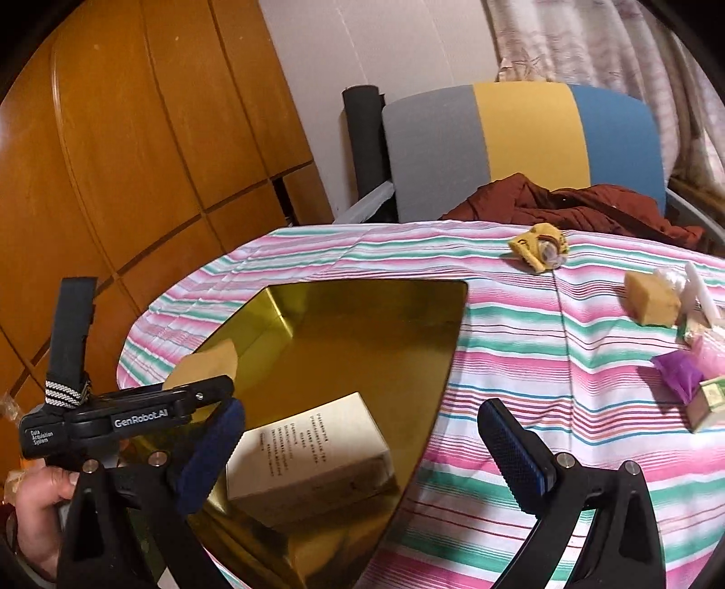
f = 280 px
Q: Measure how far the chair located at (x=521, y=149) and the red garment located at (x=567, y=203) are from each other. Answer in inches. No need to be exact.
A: About 16 in apart.
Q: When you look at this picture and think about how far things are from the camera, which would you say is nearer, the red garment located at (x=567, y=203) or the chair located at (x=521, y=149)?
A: Closer: the red garment
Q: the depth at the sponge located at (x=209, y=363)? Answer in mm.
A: Depth: 243 mm.
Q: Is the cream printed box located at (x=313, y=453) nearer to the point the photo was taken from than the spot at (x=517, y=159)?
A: yes
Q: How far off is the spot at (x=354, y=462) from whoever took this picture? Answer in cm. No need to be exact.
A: Estimated at 13 cm.
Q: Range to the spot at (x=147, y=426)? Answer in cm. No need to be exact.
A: I'd say 11 cm.
